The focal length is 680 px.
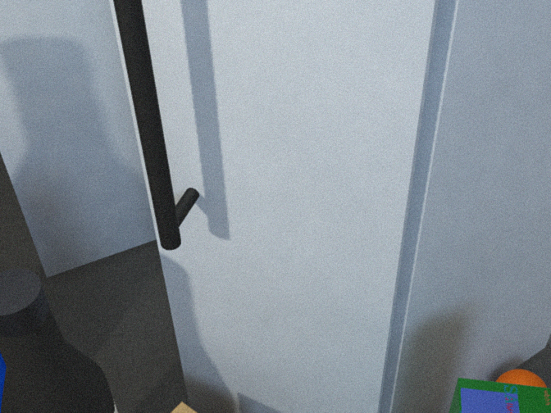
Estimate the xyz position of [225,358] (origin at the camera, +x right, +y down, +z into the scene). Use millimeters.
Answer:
(-35, 105, 476)

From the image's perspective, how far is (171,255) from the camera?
420 millimetres

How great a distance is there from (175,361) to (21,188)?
19.5 cm

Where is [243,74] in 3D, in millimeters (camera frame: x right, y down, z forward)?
(-15, -61, 314)

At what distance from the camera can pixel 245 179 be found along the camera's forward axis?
1.171 feet

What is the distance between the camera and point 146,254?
67.7 cm

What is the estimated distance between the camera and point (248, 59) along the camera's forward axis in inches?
12.09

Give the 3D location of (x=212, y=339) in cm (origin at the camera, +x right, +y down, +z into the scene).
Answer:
(-4.3, 9.0, 46.6)

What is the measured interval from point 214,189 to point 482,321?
22.0cm

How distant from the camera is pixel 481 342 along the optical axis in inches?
19.29

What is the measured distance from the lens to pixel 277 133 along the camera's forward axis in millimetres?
329

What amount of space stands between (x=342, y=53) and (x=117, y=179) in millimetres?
376

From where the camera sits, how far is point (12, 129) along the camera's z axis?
546mm

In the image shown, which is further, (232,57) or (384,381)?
(384,381)

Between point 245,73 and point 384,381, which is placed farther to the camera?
point 384,381

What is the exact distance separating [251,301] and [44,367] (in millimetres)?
125

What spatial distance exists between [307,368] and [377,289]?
0.332 ft

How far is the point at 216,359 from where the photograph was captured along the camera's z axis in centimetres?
48.0

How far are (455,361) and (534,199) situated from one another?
140 mm

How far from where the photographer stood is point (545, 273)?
484mm
